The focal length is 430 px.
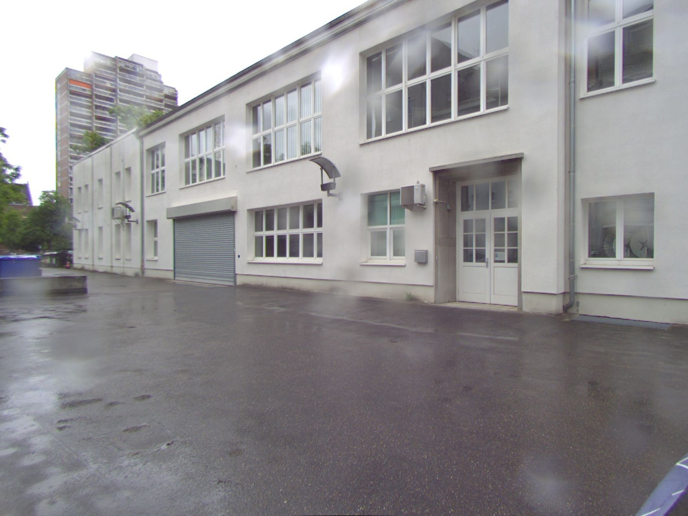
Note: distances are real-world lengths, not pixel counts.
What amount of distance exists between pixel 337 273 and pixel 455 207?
4.44 m

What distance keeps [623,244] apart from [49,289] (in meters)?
15.8

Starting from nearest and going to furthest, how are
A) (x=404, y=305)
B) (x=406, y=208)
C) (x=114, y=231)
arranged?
(x=404, y=305)
(x=406, y=208)
(x=114, y=231)

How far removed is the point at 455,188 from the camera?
11763mm

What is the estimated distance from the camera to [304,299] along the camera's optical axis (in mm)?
12574

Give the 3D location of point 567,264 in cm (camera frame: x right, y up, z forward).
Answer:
(501, -13, 953)

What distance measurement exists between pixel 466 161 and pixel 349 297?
200 inches

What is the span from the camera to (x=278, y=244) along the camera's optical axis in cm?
2009

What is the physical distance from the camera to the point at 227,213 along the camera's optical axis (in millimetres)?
19034

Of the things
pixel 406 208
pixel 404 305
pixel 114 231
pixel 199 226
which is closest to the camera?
pixel 404 305

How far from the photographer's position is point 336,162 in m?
14.0

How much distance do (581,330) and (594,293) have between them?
6.96ft

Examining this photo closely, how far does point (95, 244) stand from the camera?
3276cm

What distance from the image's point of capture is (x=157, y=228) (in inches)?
967

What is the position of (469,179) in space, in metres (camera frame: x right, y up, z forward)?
(3.42, 2.05, 11.61)

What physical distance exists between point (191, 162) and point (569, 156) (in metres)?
20.5

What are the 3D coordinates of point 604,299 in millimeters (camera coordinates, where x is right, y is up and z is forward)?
(5599, -849, 9149)

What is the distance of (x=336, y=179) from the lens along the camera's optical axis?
46.1 feet

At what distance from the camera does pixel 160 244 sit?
24374mm

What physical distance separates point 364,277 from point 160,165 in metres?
17.3

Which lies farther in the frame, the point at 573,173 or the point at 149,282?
the point at 149,282

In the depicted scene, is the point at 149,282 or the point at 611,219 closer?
the point at 611,219

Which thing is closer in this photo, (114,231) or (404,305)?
(404,305)
